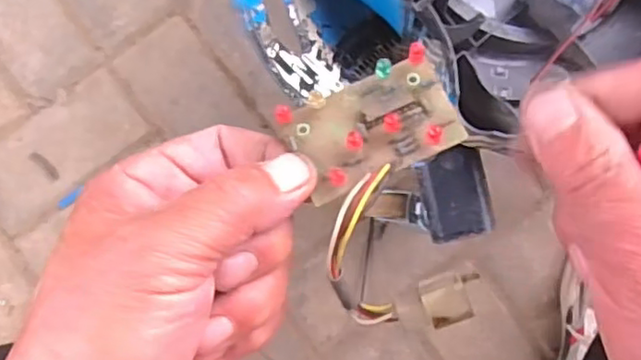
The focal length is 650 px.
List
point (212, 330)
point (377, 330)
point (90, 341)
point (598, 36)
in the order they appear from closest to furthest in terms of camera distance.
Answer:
point (90, 341) < point (212, 330) < point (598, 36) < point (377, 330)

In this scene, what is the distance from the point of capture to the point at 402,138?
22.7 cm

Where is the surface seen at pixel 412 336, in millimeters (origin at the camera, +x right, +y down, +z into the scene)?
(97, 165, 682)

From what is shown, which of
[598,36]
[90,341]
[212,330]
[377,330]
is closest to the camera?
[90,341]

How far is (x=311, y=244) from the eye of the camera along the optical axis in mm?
660

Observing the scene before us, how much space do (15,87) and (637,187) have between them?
2.231 ft

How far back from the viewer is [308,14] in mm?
443

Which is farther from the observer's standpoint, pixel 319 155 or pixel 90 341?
pixel 319 155

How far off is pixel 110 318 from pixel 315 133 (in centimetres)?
9.4

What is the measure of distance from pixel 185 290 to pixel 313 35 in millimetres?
275

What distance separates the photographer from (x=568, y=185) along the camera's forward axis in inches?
7.98

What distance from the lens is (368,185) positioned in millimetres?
225

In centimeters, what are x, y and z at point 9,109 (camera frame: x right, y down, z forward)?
(-34.2, -7.8, 71.3)

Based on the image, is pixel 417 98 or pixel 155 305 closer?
pixel 155 305

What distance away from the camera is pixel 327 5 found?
460 millimetres

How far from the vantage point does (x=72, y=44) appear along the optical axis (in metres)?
0.705

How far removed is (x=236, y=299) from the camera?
8.86 inches

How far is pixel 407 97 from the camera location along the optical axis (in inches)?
9.05

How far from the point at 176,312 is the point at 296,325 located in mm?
520

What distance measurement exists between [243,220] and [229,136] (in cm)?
4.8

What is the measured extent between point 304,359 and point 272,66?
0.409 meters

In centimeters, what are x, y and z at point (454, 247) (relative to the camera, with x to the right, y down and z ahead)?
(14.6, 7.4, 70.5)

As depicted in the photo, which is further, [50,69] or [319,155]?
[50,69]
